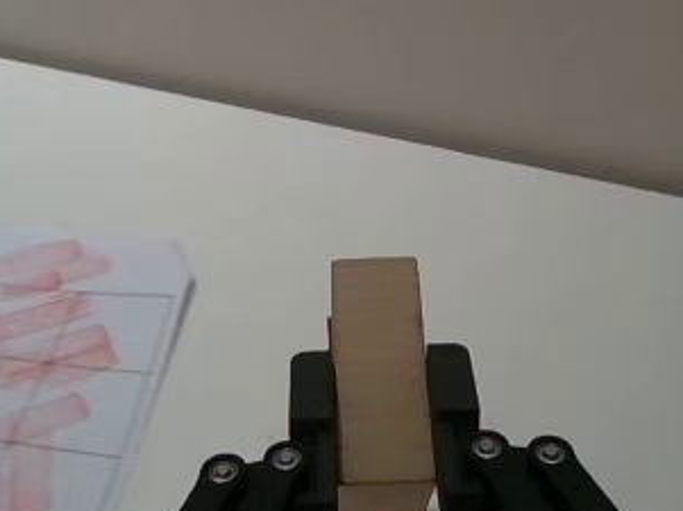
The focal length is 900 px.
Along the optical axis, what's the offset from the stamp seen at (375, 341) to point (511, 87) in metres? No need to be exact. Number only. 0.24
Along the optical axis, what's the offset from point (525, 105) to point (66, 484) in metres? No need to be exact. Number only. -0.11
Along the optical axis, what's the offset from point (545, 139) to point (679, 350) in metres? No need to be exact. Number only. -0.08
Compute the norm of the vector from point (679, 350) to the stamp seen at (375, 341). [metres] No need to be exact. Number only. 0.21
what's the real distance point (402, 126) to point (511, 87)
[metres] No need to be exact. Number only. 0.06
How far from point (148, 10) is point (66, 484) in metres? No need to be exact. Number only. 0.24
